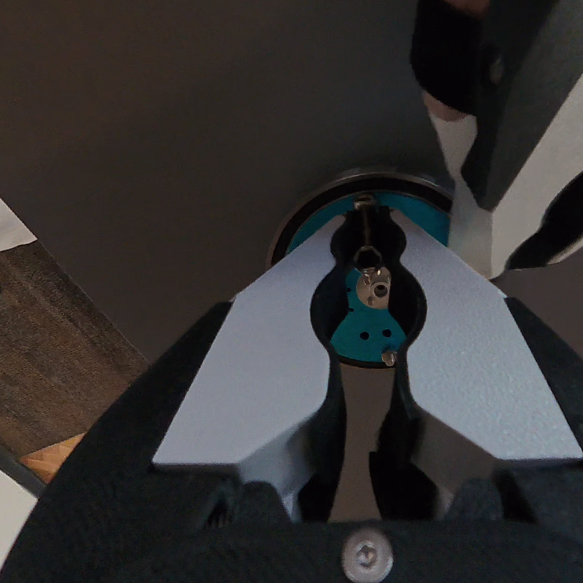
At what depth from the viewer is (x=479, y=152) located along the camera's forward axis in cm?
8.8

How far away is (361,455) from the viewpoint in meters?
0.271

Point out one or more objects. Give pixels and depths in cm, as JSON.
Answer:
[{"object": "small bolt", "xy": [366, 232], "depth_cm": 12.9}]

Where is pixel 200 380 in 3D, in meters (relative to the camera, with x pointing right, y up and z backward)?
(-0.014, -0.015, -0.084)

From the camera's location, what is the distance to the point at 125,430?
0.078 meters

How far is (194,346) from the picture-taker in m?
0.091

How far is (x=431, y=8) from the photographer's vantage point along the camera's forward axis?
91 mm

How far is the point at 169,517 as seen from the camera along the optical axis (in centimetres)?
6.5

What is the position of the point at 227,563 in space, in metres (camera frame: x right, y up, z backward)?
(-0.006, -0.031, -0.055)

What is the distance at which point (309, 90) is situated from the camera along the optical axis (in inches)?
6.50

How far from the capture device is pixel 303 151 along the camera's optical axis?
0.178m
